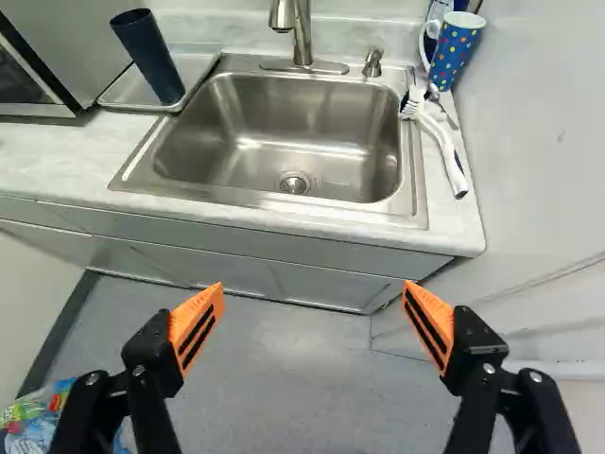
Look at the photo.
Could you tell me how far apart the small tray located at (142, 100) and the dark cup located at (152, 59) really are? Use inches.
5.5 inches.

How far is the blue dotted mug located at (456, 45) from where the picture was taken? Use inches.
19.3 inches.

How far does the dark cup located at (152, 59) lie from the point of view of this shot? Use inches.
19.3 inches.

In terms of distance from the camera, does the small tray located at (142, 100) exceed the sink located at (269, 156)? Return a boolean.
False

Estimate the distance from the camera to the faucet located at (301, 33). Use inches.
21.5 inches.

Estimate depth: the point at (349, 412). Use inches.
38.8 inches.

